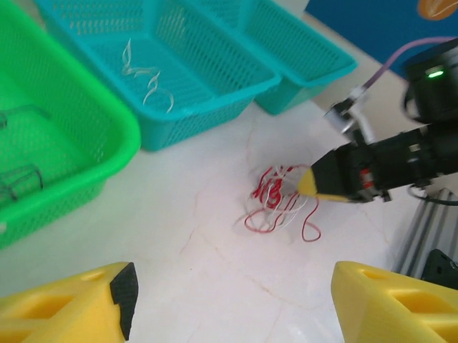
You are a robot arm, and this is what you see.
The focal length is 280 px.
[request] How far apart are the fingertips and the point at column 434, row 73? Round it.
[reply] Something like 27 cm.
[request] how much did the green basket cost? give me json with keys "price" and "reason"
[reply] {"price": null, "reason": "can't tell the price from a photo"}
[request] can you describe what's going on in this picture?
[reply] a white tabletop is seen from above, with a green basket and teal baskets toward the top and a tangle of red and white cord lying on the table. a black robotic arm or gripper with a yellow tip reaches in from the right, close to the cord. two yellow gripper fingers show at the bottom corners.
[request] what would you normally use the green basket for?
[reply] it's normally used for holding and sorting small items.
